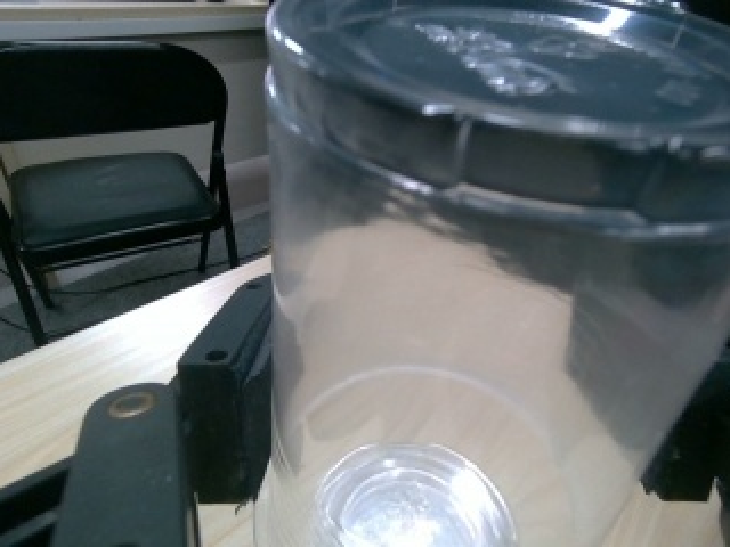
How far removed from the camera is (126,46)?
812mm

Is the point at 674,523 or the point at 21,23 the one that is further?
the point at 21,23

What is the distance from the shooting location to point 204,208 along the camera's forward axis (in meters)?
1.075

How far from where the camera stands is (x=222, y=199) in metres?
1.129

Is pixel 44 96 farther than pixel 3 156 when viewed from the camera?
No

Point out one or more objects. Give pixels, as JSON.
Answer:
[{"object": "top cup", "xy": [521, 263]}]

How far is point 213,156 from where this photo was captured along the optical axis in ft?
3.536

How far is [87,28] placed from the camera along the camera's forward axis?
1.205 meters

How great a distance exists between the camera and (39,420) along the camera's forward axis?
342 mm

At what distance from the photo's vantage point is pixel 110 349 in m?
0.401

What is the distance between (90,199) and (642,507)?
109.1 centimetres

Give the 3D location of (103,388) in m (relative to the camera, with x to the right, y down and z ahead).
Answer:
(-0.191, 0.084, 0.368)

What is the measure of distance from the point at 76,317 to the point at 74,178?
0.397 metres

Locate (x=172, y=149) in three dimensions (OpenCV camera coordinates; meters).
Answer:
(-0.556, -0.360, 1.447)

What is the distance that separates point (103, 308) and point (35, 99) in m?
0.678

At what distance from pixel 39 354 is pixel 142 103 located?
0.647m

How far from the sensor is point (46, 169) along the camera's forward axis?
112.4 cm
